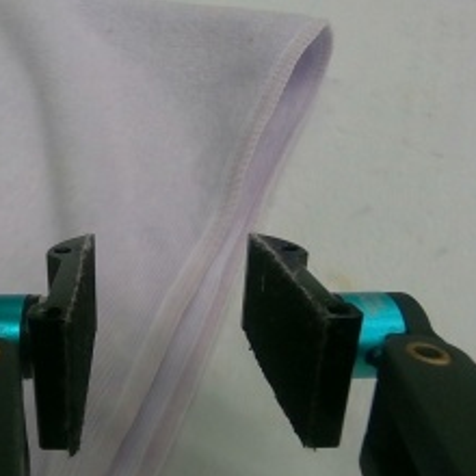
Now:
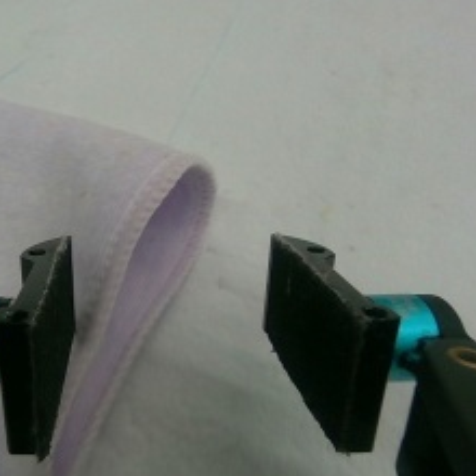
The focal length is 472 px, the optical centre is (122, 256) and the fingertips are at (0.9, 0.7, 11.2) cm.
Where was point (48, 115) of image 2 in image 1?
[211, 6]
